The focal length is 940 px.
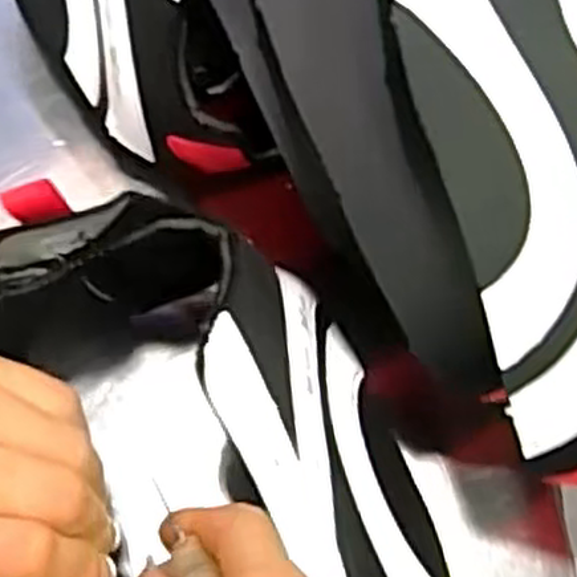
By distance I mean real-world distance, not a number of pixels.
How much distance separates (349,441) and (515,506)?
0.099 metres

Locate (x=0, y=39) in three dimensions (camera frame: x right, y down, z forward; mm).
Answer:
(-137, -119, 450)

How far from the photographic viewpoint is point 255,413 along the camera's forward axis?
0.292m

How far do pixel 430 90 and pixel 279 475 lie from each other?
0.415 ft

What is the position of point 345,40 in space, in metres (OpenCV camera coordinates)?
(0.018, -0.078, 0.295)

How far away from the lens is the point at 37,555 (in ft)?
0.805

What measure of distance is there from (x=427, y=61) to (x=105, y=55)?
5.92 inches

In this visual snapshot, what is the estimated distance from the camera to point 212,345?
28.6 cm

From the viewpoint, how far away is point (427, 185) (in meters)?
0.293

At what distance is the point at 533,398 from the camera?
0.279 m

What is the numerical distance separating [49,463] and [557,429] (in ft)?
0.486

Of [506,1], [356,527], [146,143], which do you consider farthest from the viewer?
[146,143]

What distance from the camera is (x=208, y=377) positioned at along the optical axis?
0.284 metres

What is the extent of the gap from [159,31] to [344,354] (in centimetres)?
13.9

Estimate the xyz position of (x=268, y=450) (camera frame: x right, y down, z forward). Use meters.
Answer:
(-0.006, 0.050, 0.293)

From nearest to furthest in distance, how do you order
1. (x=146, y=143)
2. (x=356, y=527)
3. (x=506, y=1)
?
(x=506, y=1), (x=356, y=527), (x=146, y=143)

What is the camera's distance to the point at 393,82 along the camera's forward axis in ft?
0.948

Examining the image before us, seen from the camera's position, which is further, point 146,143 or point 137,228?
point 146,143

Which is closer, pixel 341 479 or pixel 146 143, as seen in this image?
pixel 341 479

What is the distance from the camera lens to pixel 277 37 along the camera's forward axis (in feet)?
0.986

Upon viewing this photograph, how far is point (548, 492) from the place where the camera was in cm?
38.4

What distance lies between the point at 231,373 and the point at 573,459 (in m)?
0.108
